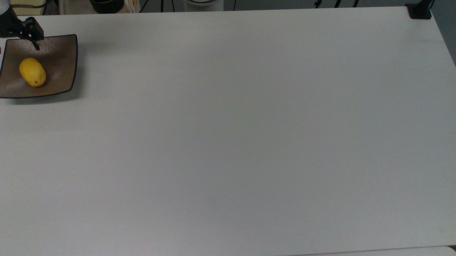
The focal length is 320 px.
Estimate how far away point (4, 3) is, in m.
0.688
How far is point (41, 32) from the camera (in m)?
0.822
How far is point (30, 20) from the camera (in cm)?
77.7
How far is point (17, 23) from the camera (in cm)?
76.1
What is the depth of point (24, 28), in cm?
80.5
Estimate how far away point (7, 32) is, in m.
0.776
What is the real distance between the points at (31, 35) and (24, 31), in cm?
2.1
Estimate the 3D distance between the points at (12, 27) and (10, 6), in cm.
5.9
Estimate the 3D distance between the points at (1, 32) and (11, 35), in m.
0.021
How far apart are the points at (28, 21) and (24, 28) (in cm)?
4.2
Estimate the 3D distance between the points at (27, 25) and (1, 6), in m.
0.099
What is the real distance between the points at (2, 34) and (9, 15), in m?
0.085
